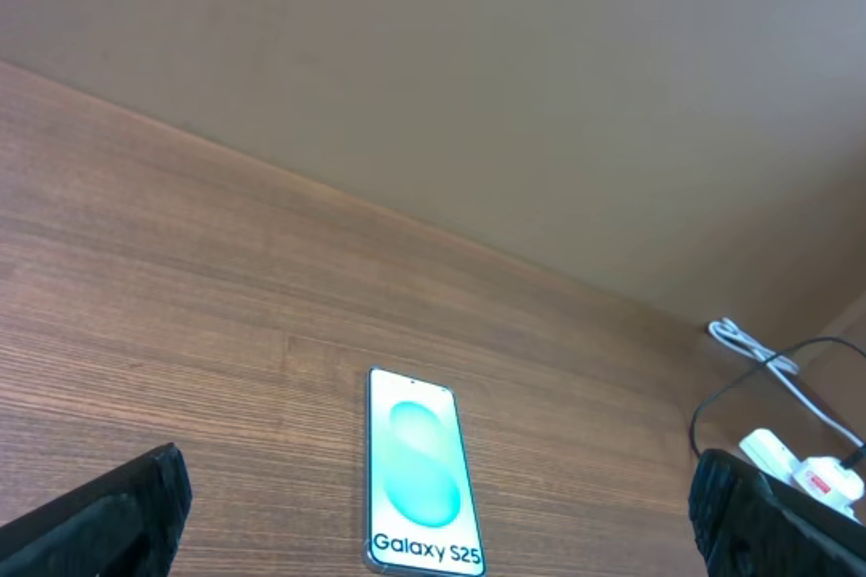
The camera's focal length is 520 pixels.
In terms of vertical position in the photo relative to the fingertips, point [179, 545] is further down.
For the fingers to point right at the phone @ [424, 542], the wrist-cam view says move down.
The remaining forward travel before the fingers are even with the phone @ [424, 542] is 0.12m.
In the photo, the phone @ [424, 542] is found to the left of the gripper.
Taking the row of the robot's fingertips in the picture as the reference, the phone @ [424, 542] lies below it.
